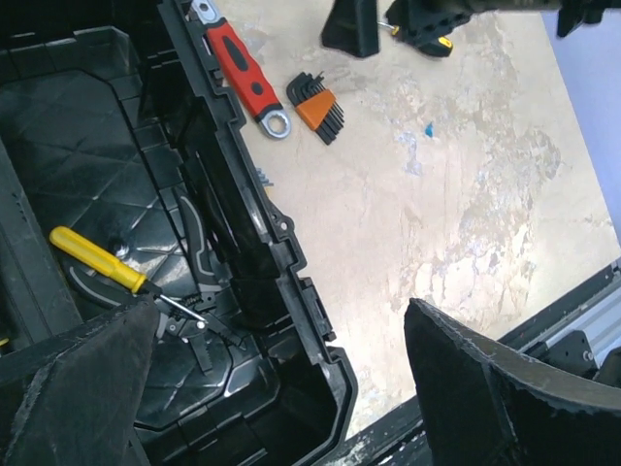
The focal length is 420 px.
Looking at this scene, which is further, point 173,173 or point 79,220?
point 173,173

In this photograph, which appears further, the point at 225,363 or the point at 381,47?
the point at 381,47

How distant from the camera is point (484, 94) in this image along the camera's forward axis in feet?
1.928

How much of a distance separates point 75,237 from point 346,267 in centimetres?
26.6

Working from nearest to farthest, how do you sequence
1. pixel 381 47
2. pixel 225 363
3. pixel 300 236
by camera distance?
pixel 225 363, pixel 300 236, pixel 381 47

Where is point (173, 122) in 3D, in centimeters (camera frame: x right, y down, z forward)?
(-12.4, -9.9, 37.4)

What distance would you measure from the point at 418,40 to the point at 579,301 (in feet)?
1.618

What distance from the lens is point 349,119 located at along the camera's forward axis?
48.6 cm

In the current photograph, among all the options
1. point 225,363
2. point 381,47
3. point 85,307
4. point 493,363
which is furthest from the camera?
point 381,47

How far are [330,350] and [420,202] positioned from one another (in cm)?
25.9

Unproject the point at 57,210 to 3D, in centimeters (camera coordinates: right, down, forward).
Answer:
(-21.1, -1.9, 34.3)

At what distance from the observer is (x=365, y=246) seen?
1.553 feet

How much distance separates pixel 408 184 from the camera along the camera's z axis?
510 millimetres

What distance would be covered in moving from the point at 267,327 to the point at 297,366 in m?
0.041

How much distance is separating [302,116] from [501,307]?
1.174 ft

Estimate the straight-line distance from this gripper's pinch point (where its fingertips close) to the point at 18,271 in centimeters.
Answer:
16.7

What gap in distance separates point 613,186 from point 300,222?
558mm

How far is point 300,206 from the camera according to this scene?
0.445 meters

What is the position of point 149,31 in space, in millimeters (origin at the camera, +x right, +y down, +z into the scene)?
(-129, -162, 332)

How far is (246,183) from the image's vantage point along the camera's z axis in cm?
31.2

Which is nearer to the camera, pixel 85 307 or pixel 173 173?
pixel 85 307

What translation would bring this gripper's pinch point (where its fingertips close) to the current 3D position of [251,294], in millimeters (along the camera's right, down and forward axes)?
(-41, 29, 219)

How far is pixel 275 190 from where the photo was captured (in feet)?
1.428

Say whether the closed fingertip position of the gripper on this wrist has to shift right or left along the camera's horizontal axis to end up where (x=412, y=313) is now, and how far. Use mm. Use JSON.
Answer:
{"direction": "right", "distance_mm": 44}

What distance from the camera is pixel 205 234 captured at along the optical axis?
38.2 centimetres

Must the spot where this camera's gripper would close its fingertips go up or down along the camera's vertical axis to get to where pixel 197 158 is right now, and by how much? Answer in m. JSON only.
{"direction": "up", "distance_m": 0.089}

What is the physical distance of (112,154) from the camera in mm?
367
